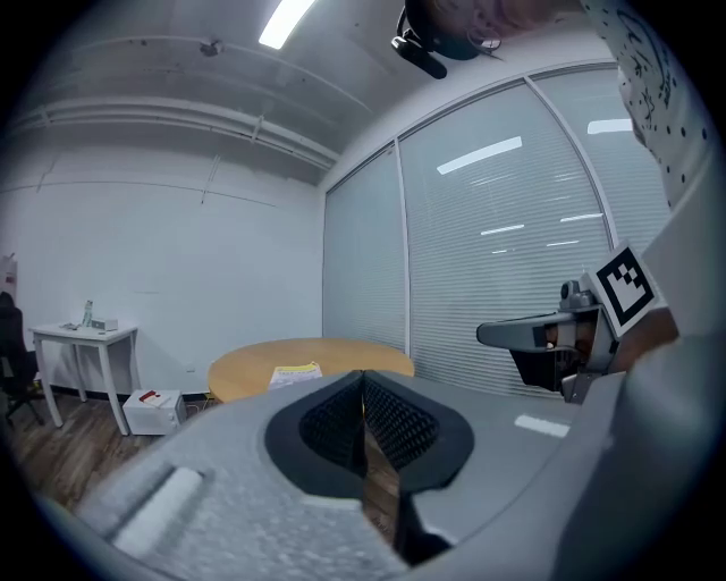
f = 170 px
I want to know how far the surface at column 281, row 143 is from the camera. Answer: Approximately 60.3 inches.
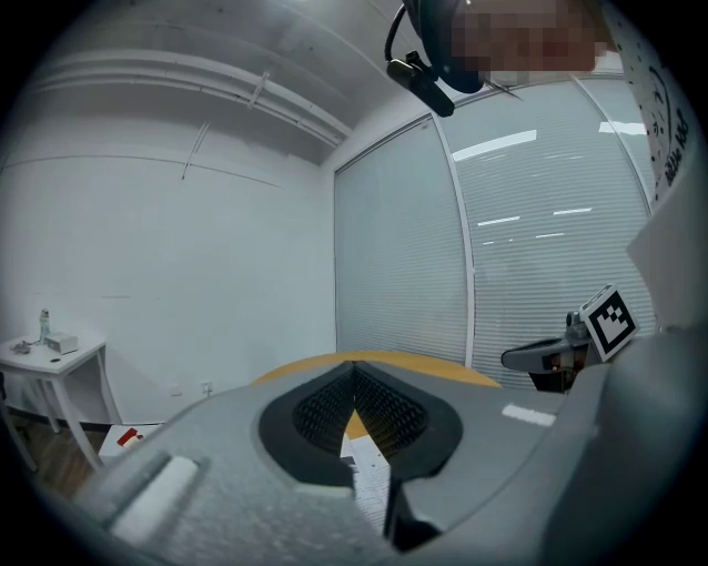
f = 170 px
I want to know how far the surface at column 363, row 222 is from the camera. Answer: Approximately 53.6 inches.
